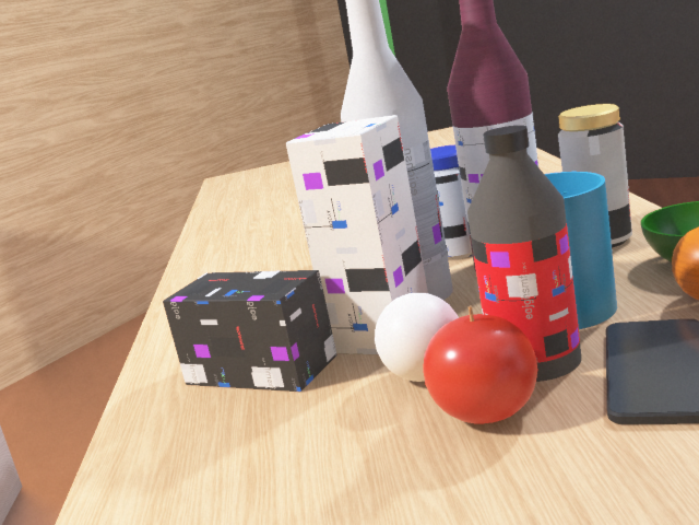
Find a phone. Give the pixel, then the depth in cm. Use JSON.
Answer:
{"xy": [661, 374], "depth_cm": 53.7}

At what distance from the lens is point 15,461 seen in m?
2.300

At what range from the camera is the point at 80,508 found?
530 millimetres

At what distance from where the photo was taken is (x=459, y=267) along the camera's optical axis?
839 mm

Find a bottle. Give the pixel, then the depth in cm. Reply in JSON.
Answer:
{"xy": [525, 252], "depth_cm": 54.6}

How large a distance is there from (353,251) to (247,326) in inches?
4.09

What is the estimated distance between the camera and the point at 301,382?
2.075 ft

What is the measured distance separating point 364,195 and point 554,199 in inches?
5.82

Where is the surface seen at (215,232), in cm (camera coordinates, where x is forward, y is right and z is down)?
(119.4, -20.0, -4.5)

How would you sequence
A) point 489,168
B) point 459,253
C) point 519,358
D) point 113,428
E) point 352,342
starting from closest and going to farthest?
point 519,358
point 489,168
point 113,428
point 352,342
point 459,253

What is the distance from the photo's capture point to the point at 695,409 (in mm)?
490

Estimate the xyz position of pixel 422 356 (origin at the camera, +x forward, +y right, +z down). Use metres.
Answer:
(0.576, 0.052, 0.067)

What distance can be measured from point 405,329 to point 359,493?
13.4cm

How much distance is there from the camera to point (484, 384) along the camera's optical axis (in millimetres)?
500

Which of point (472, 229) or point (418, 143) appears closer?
point (472, 229)

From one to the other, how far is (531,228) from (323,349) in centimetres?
21.2

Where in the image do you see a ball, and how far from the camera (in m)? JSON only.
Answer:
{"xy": [410, 331], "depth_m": 0.576}

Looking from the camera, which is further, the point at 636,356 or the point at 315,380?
the point at 315,380

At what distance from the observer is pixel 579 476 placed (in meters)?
0.462

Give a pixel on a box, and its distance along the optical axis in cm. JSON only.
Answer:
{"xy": [357, 223], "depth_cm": 63.3}

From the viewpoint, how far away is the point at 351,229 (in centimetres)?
63.7
